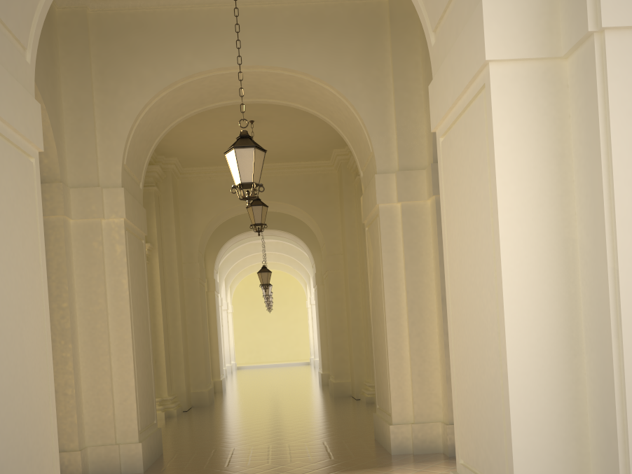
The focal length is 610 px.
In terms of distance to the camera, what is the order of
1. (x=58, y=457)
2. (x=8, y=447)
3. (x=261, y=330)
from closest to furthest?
1. (x=8, y=447)
2. (x=58, y=457)
3. (x=261, y=330)

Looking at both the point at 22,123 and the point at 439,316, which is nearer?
the point at 22,123

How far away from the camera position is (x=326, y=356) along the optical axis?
21.4 m

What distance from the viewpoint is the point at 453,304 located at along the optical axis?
5.45 metres

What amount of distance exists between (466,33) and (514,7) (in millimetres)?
409

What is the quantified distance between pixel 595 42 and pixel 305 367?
31.8 metres

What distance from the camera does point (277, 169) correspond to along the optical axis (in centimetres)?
1759

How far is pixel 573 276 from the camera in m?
4.34

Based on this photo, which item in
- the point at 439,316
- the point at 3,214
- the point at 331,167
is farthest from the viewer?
the point at 331,167

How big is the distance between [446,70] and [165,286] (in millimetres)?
11769

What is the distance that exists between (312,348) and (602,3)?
34.7m

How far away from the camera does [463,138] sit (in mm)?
5121

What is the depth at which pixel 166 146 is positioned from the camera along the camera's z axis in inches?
609

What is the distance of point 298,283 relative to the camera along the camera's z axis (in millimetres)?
43920

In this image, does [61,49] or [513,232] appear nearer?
[513,232]

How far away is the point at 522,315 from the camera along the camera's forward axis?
4272 mm

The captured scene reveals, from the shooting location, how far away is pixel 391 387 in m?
8.56

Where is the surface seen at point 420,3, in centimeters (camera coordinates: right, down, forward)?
(94, -206, 598)

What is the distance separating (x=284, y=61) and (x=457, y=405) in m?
5.77

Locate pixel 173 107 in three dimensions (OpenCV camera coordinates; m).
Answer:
(-2.17, -1.94, 9.76)

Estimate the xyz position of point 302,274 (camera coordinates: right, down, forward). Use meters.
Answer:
(-0.77, 2.14, 34.74)

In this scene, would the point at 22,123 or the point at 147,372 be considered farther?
the point at 147,372

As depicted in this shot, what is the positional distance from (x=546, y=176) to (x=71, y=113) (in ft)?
22.1
